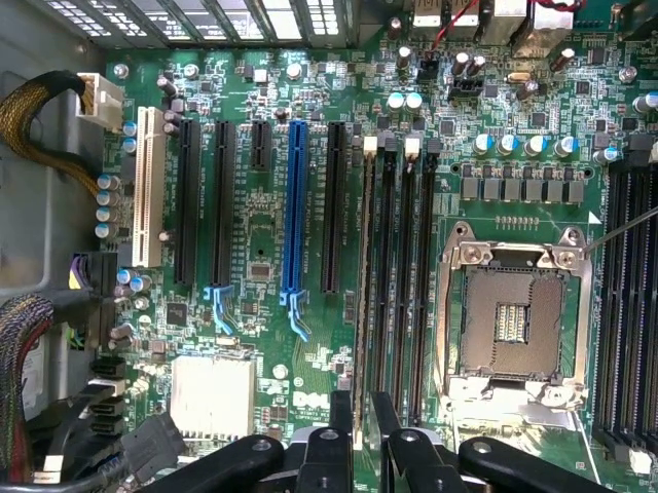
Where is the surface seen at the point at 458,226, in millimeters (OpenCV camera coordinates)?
(69, -13, 213)

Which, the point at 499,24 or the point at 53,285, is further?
the point at 53,285

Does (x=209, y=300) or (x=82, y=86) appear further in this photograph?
(x=209, y=300)

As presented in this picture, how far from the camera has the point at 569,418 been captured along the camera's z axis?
19.8 cm

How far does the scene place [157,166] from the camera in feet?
0.723

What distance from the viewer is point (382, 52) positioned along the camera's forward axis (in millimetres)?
216

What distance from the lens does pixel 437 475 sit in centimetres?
8.5

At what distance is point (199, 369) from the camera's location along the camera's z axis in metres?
0.219

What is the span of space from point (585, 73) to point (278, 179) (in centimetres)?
16.9

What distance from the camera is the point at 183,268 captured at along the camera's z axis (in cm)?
21.9

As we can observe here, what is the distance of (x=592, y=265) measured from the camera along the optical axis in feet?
0.677

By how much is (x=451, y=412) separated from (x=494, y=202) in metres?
0.112

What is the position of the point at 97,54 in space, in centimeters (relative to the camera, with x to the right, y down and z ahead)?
(-13.2, -11.3, 22.9)

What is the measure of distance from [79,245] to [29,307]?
0.245ft

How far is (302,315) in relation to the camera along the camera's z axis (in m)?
0.223

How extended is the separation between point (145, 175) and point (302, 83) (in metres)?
0.098

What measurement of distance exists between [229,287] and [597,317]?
19.4 centimetres

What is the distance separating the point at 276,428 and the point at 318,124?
17.0 centimetres

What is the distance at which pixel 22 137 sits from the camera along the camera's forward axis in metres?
0.170

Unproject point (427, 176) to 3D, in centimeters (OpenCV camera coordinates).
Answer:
(5.1, -3.9, 21.0)
